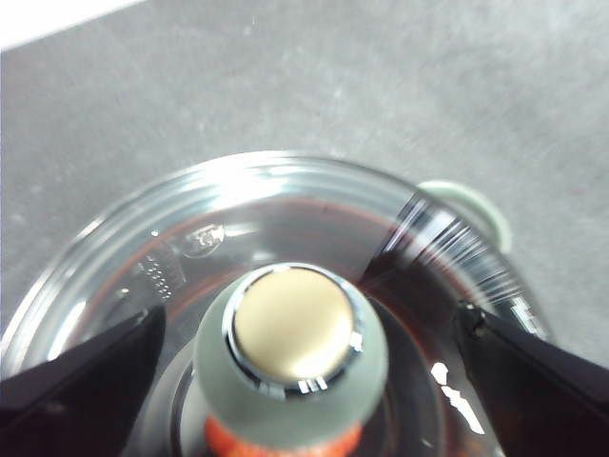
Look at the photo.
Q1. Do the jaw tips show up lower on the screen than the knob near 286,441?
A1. no

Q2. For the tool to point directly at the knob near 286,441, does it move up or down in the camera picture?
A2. down

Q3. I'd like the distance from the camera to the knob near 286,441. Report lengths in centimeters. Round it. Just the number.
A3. 14

